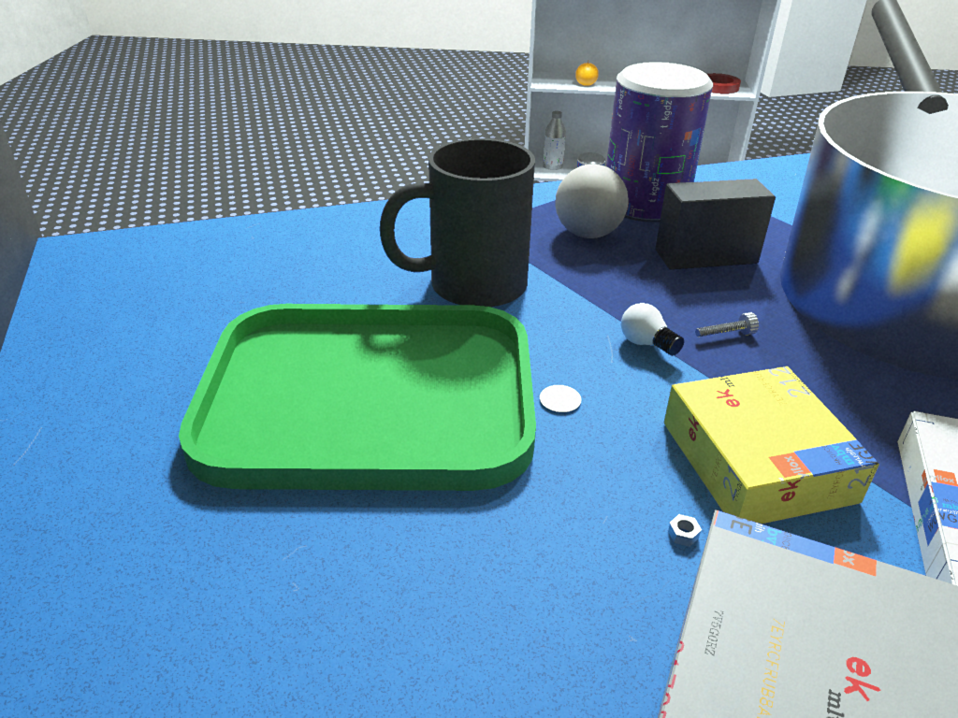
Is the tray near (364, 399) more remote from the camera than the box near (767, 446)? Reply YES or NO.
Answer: YES
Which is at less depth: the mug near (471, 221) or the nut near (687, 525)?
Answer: nut
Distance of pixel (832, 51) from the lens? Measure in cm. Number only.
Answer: 298.4
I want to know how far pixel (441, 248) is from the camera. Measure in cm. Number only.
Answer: 52.6
